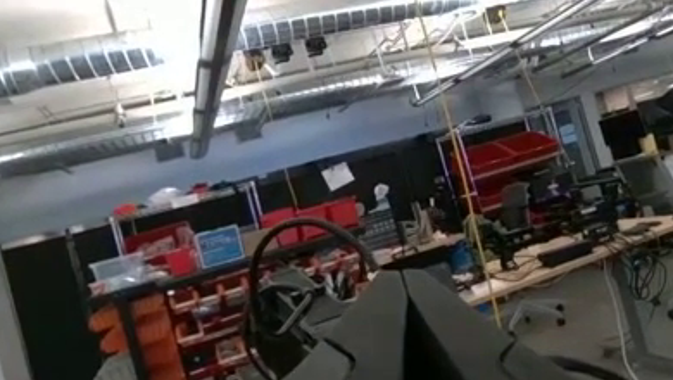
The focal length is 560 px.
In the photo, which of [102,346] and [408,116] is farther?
[408,116]

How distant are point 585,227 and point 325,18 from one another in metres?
2.305

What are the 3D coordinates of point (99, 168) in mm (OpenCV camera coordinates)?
(-2049, -185, 4832)

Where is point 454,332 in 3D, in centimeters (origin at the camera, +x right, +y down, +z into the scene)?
(1.6, 1.9, 7.6)

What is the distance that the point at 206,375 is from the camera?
90.78 inches

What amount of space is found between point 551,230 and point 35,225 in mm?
4061

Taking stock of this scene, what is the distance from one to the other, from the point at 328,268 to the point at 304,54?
297.7 cm

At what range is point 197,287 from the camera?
241.2 cm

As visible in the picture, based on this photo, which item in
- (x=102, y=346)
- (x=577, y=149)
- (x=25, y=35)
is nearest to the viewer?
(x=102, y=346)

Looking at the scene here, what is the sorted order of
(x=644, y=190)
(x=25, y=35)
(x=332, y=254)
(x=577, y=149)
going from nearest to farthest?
(x=332, y=254) < (x=644, y=190) < (x=25, y=35) < (x=577, y=149)

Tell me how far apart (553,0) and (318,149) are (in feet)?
8.131

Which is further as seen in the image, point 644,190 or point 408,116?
point 408,116

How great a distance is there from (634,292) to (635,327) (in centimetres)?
21.5

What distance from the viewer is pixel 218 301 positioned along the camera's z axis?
235.1 cm

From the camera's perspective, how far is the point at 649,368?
9.376 ft

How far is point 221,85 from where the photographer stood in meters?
3.560

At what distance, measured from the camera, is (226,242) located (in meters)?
2.433

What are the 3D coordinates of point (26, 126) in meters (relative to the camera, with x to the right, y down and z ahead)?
(-2.387, -0.484, 4.307)

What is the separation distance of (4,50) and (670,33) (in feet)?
17.523

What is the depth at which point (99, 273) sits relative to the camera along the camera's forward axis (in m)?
2.640

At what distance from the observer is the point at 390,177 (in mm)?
4863

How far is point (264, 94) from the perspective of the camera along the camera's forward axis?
482.0cm

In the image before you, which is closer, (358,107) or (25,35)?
(25,35)
